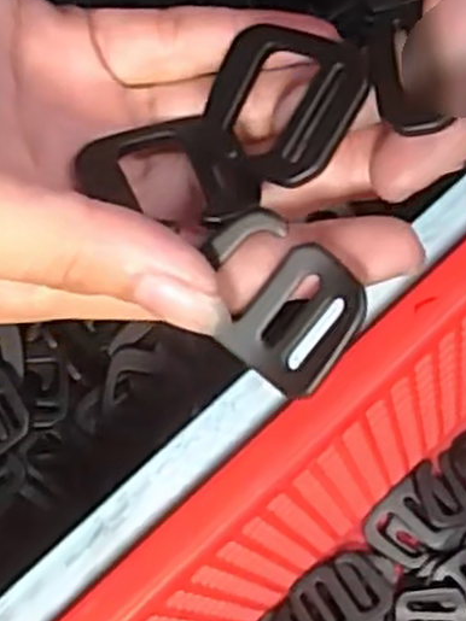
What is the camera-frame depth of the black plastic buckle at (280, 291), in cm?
16.6
